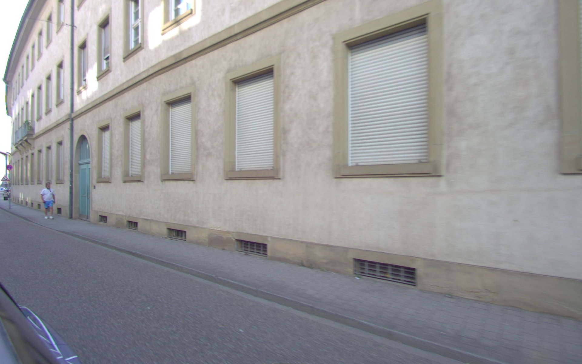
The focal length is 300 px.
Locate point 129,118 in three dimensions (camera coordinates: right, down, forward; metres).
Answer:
(-5.58, -2.15, 10.75)

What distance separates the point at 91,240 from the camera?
8.77 m

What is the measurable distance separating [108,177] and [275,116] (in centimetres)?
888

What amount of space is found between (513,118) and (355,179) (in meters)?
2.18

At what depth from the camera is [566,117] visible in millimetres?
3318

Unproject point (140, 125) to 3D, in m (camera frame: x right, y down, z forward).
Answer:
(-4.64, -1.71, 9.63)

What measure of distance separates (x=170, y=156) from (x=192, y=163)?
4.75ft

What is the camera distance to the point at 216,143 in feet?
23.5

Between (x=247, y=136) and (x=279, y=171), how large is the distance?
1.41 m

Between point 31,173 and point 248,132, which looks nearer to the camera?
point 248,132

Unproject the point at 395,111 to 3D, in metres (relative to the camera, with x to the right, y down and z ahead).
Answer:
(1.69, -1.05, 4.70)

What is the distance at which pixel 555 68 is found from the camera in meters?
3.41

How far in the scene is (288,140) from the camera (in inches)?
228

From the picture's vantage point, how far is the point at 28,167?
23.2 metres

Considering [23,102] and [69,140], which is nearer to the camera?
[69,140]

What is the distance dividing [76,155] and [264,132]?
1305 centimetres

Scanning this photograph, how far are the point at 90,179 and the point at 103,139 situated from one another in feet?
6.04

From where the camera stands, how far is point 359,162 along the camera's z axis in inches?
200

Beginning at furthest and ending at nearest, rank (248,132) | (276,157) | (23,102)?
(23,102) > (248,132) > (276,157)

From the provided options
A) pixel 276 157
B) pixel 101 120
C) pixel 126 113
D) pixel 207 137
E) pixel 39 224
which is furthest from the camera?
pixel 39 224

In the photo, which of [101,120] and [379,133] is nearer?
[379,133]

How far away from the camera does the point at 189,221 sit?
780cm

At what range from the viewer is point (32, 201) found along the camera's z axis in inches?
847
